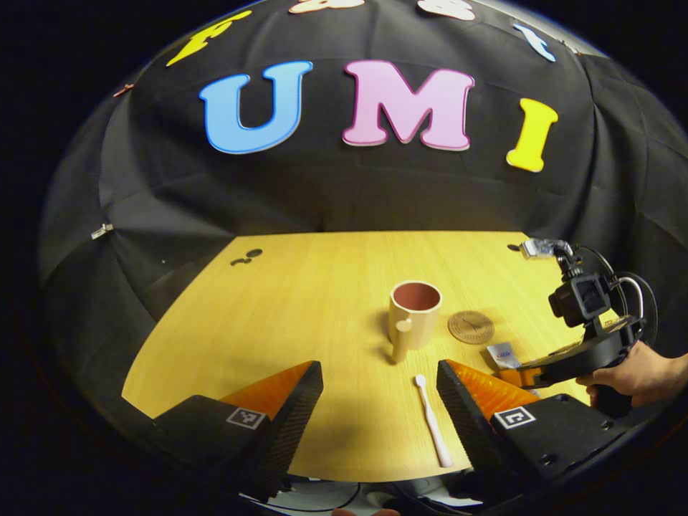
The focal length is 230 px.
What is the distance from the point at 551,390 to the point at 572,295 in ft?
0.664

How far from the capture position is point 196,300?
48.1cm

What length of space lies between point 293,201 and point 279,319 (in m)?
0.427

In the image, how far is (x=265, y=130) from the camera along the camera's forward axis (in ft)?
1.678

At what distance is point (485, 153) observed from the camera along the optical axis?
0.504m

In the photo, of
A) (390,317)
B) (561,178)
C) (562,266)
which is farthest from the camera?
(561,178)

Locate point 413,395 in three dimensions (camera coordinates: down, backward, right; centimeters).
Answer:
(22.0, -25.6, 8.9)

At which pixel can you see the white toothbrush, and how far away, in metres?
(433, 419), 0.208 metres

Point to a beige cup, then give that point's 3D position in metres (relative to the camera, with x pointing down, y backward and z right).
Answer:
(416, 312), at (0.080, -0.279, 0.092)

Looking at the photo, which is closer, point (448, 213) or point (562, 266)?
point (562, 266)

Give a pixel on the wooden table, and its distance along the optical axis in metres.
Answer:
(280, 322), 0.411 metres

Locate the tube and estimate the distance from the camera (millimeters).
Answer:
(504, 354), 285 millimeters

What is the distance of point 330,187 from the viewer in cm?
64.5

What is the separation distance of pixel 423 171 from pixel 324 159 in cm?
28.1

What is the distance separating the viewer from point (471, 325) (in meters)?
0.362

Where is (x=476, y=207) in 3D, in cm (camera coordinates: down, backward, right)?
(-18.9, -62.8, 41.4)

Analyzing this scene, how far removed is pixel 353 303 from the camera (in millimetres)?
452

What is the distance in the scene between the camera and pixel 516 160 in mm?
493

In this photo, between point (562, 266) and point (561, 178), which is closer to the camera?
point (562, 266)

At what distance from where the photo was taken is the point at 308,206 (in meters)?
0.698

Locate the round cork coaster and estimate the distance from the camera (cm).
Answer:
(471,327), 35.8 cm

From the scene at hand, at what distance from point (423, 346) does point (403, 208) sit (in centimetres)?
47.8
